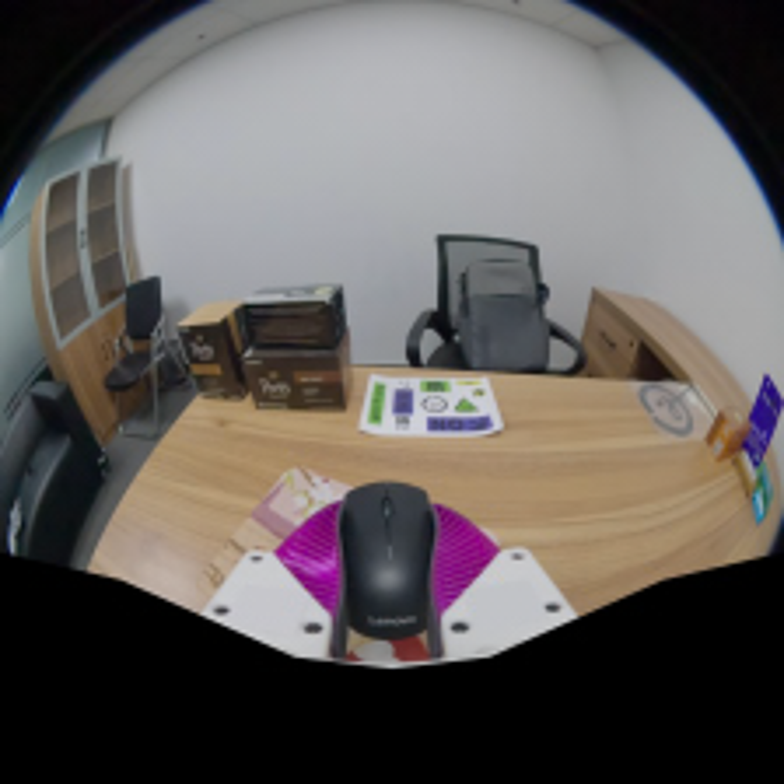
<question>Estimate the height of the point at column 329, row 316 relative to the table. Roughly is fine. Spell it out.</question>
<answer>six inches</answer>
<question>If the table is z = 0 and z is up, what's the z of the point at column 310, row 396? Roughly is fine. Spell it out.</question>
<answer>one inch</answer>
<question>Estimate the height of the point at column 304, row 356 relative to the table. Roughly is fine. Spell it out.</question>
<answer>four inches</answer>
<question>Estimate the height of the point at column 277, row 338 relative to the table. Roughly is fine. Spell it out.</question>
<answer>five inches</answer>
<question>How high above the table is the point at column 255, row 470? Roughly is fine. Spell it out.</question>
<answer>zero inches</answer>
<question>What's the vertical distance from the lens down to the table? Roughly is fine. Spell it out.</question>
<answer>eleven inches</answer>
